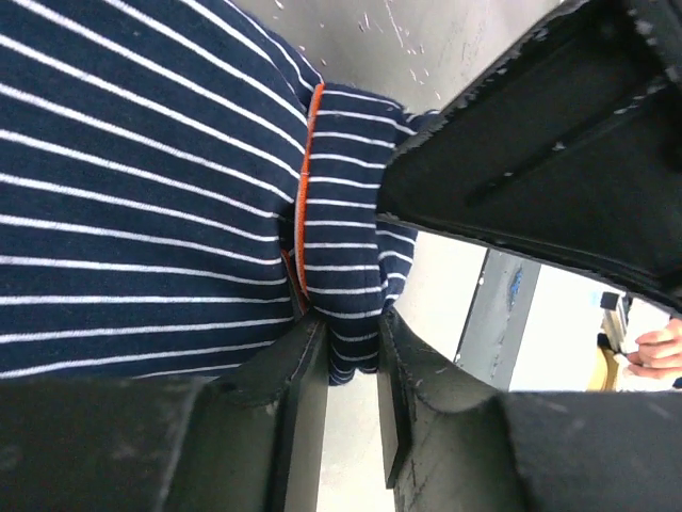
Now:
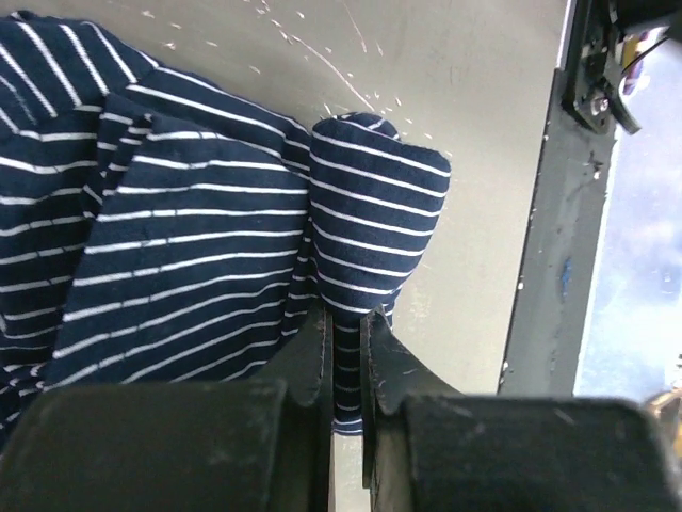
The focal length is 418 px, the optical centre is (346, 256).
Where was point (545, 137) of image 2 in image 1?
hidden
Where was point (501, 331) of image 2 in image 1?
[460, 321]
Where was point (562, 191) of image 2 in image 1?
hidden
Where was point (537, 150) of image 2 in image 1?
hidden
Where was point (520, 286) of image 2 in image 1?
[481, 281]
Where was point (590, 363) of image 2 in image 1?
[521, 380]
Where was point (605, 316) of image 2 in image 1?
[537, 338]
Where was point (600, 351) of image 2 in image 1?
[529, 371]
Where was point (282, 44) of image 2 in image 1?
out of view
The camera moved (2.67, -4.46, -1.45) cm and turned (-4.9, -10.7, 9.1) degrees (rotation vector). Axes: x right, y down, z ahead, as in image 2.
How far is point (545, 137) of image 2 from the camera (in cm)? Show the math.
Same point in image 1: hidden, so can't triangulate
Depth: about 28.0 cm
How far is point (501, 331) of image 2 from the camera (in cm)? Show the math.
Same point in image 1: (460, 321)
Lens distortion: small
Without the rotation = (460, 321) rotated by (4.9, 10.7, -9.1) degrees = (555, 262)
Disparity in y = 262 - 331 = -69 px
Pixels from centre = 262 - 256 = 6 px
Depth = (focal length * move down - pixels from centre * move ahead) / disparity = (418 * (-4.46) - 6 * (-1.45)) / (-69) = (-1864.28 - (-8.7)) / (-69) = -1855.58 / (-69) = 26.9 cm
